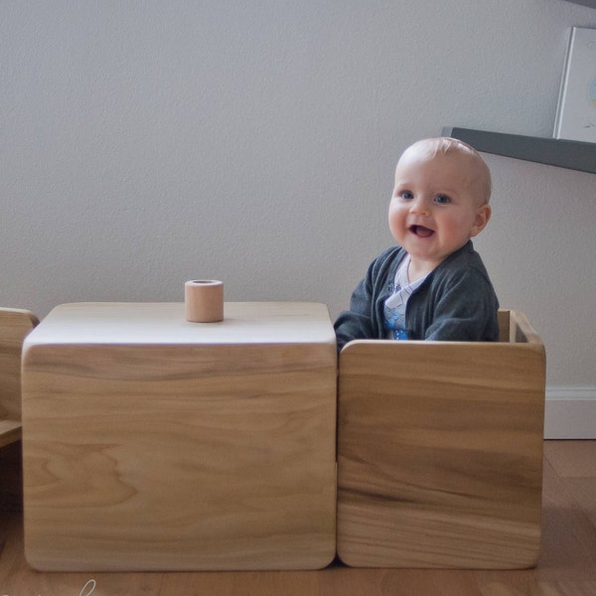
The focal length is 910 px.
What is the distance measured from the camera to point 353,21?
1.53 metres

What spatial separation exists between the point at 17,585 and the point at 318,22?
0.99 metres

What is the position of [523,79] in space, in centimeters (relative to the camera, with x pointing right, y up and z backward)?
(39, 38, -157)

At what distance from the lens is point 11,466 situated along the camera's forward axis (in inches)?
53.0

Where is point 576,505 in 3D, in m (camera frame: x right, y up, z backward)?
(0.43, -0.32, -1.38)

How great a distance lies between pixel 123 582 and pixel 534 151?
928 millimetres

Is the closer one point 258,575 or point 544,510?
point 258,575

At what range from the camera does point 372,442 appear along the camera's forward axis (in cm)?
115

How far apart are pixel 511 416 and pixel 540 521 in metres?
0.17

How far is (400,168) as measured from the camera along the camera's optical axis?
126 cm

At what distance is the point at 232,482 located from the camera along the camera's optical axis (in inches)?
44.7

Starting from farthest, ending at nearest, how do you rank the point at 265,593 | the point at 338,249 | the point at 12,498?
the point at 338,249 > the point at 12,498 > the point at 265,593

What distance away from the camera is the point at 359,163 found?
1578 millimetres

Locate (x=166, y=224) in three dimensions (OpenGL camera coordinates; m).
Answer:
(-0.23, 0.13, -1.58)

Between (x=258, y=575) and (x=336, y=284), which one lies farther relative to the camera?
(x=336, y=284)

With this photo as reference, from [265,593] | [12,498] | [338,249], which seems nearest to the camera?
[265,593]

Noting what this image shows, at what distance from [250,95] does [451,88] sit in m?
0.35

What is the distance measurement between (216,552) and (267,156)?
0.70 metres

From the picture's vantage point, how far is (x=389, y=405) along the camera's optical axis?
114cm

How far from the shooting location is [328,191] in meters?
1.58

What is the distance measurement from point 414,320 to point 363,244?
36 cm

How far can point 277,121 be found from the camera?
1.56 meters

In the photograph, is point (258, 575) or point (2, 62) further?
point (2, 62)
